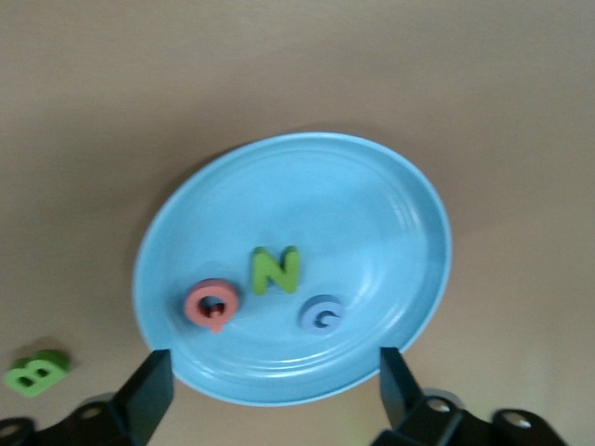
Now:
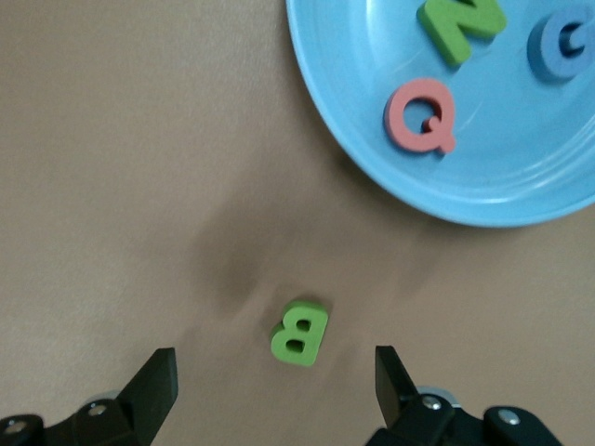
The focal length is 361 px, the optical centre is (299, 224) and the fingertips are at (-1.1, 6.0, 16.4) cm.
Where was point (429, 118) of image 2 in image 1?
[214, 310]
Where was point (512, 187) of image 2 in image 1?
[240, 367]
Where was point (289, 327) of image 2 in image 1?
[28, 369]
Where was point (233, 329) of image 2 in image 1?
out of view
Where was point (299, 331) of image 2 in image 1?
[36, 375]
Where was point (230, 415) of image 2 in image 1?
out of view
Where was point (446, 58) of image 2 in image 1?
[250, 285]
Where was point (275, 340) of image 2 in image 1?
[11, 372]
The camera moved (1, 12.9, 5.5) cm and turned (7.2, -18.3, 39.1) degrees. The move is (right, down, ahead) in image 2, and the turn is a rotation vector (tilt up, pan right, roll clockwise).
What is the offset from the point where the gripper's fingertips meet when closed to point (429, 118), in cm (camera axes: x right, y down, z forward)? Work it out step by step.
Match in image 1: (214, 310)
Lens distortion: small
With the camera's turn undone = (214, 310) rotated by (-7.2, 18.3, -39.1) degrees = (413, 355)
Disparity in y = 355 - 118 = 237 px
Pixels from centre = 355 - 224 = 131 px
Depth = (focal length * move down - pixels from centre * move ahead) / disparity = (361 * 12.9 - 131 * 5.5) / 237 = (4656.9 - 720.5) / 237 = 3936.4 / 237 = 16.6 cm
Right of the camera = (x - centre x) * depth / focal length = (429 - 299) * 16.6 / 361 = 6.0 cm
Down from the camera = (y - centre y) * depth / focal length = (118 - 224) * 16.6 / 361 = -4.9 cm
From the fingertips = (right, down, depth) - fingertips = (6.0, -4.9, 16.6) - (-1.1, 6.0, 16.4) = (7.1, -10.9, 0.2) cm
Between the fingers? no
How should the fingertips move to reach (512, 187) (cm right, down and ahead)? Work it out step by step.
Match in image 1: (240, 367)
Lens distortion: small
With the camera's turn undone = (240, 367) rotated by (-7.2, 18.3, -39.1) degrees = (479, 393)
Disparity in y = 393 - 187 = 206 px
Pixels from centre = 393 - 224 = 169 px
Depth = (focal length * move down - pixels from centre * move ahead) / disparity = (361 * 12.9 - 169 * 5.5) / 206 = (4656.9 - 929.5) / 206 = 3727.4 / 206 = 18.1 cm
Right of the camera = (x - centre x) * depth / focal length = (512 - 299) * 18.1 / 361 = 10.7 cm
Down from the camera = (y - centre y) * depth / focal length = (187 - 224) * 18.1 / 361 = -1.9 cm
From the fingertips = (right, down, depth) - fingertips = (10.7, -1.9, 18.1) - (-1.1, 6.0, 16.4) = (11.8, -7.9, 1.7) cm
Between the fingers? no
